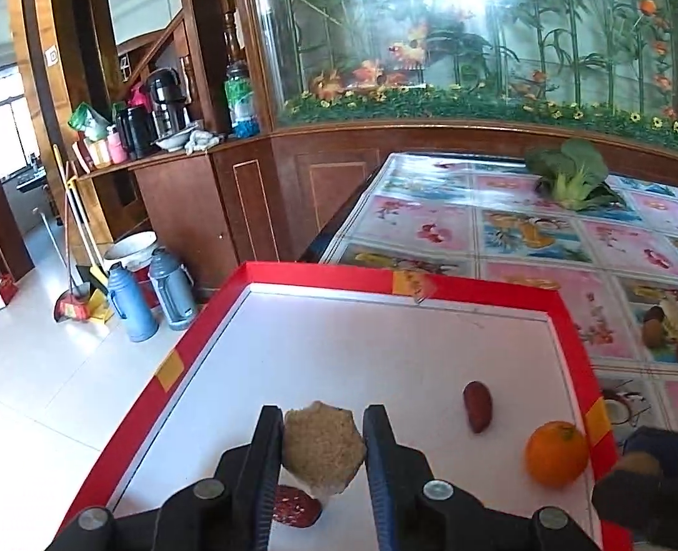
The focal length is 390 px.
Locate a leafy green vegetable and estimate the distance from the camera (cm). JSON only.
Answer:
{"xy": [572, 173], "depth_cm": 44.4}

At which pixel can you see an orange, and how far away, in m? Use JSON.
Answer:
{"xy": [557, 452], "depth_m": 0.146}

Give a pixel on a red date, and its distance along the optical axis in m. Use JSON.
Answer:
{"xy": [298, 505], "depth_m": 0.145}

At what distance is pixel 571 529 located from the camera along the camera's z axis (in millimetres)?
56

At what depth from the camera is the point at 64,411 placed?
1174mm

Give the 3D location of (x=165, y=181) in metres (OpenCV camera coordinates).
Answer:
(-0.693, -0.397, 1.416)

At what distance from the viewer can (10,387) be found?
1301 millimetres

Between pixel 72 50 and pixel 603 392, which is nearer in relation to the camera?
pixel 603 392

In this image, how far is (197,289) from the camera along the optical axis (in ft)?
5.53

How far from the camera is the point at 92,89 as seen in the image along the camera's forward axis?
1.49m

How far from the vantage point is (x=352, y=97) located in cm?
131.1

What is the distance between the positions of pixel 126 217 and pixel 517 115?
74.20 inches

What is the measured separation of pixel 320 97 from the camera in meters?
1.34

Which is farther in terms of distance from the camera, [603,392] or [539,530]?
[603,392]

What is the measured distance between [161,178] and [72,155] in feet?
1.97

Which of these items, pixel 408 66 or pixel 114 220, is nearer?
pixel 408 66

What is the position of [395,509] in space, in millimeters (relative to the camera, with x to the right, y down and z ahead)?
(13, 50, 71)

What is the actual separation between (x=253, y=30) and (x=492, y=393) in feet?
4.81

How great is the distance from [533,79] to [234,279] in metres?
1.36

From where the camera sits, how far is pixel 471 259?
1.207 feet
